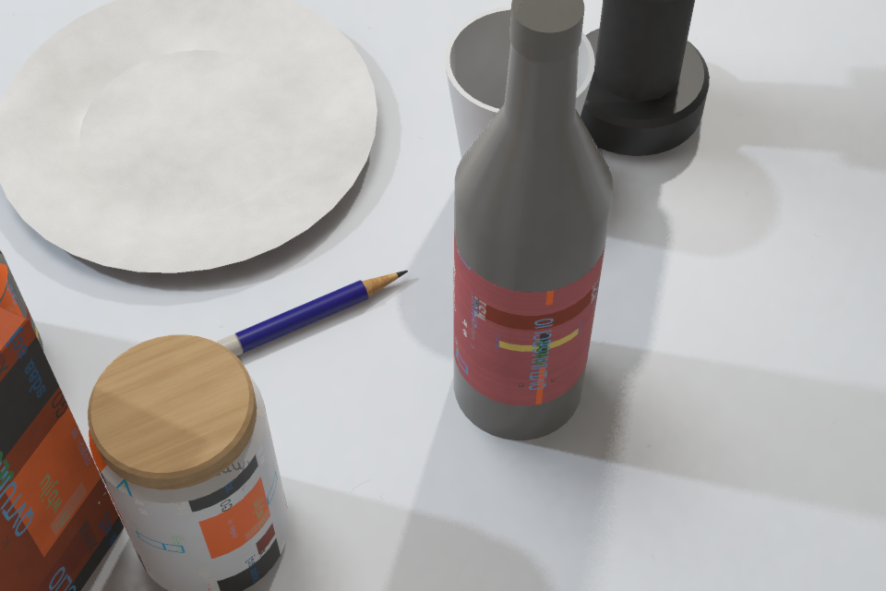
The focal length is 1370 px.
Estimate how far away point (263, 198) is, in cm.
88.0
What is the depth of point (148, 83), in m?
0.941
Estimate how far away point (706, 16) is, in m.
0.980
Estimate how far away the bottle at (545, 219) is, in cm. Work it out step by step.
Actual size: about 7.3 cm
Opposite edges: (454, 219), (608, 220)
Size in pixels = sqrt((608 - 454)^2 + (220 - 219)^2) = 154 px
Distance from the camera = focal length * actual size / size in pixels = 1370 * 7.3 / 154 = 64.9 cm
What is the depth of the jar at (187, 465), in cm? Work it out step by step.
Actual size: about 8.1 cm
Opposite edges: (105, 484), (273, 447)
Size in pixels = sqrt((273 - 105)^2 + (484 - 447)^2) = 172 px
Distance from the camera = focal length * actual size / size in pixels = 1370 * 8.1 / 172 = 64.5 cm
